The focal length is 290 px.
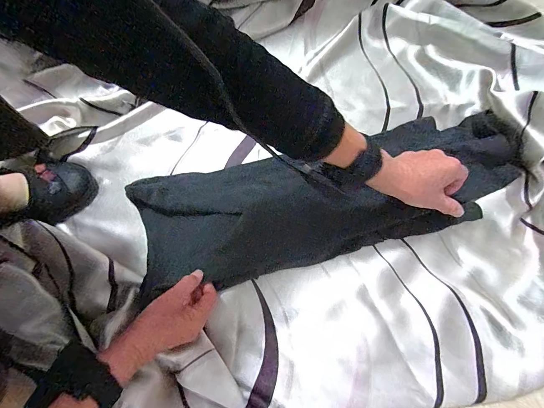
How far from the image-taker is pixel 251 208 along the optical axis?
454mm

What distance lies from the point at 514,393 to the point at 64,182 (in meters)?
0.719

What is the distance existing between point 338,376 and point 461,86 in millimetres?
514

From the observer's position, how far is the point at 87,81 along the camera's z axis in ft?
1.861

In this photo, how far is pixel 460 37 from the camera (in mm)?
503

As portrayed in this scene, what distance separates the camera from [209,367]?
381 mm

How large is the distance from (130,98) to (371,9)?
1.562 ft

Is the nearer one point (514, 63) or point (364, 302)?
point (364, 302)

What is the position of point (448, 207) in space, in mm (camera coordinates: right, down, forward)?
(236, 5, 385)

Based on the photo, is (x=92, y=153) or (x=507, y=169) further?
(x=92, y=153)

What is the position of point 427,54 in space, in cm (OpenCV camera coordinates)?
(29.0, -27.7, 53.8)

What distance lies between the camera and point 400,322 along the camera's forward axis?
406mm

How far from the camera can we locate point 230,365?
1.290ft

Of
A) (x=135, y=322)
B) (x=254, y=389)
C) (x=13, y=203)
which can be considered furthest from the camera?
(x=13, y=203)

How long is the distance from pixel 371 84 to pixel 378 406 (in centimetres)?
51.2

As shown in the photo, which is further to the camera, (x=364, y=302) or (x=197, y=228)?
(x=197, y=228)

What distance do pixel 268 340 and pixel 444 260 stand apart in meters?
0.285

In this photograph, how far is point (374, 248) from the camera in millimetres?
445

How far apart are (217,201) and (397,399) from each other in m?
0.369

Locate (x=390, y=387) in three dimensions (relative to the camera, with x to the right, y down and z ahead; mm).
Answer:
(155, 240, 378)

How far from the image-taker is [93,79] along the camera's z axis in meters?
0.567

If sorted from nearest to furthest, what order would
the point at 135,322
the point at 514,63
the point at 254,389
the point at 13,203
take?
the point at 135,322
the point at 254,389
the point at 13,203
the point at 514,63

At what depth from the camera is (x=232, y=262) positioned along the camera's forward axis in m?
0.444
